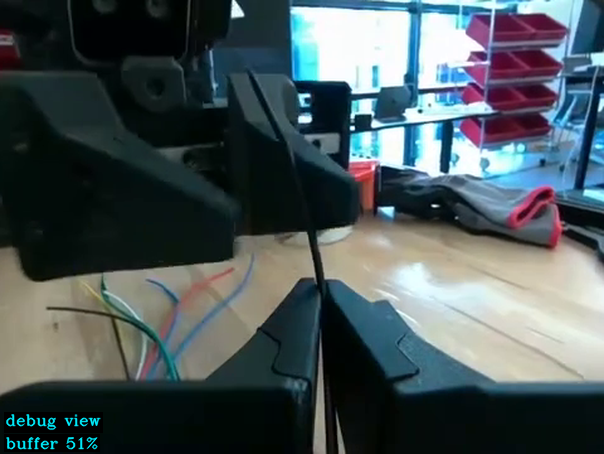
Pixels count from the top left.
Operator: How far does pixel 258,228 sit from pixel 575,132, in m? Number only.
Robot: 4.39
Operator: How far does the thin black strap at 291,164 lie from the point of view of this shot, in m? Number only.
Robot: 0.10
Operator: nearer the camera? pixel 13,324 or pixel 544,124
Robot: pixel 13,324
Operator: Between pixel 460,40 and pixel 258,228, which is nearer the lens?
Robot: pixel 258,228
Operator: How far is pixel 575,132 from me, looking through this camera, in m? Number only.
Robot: 3.68
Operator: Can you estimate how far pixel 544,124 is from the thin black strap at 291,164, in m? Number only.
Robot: 4.39
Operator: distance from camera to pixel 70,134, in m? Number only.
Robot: 0.10
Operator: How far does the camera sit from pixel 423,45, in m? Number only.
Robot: 4.17
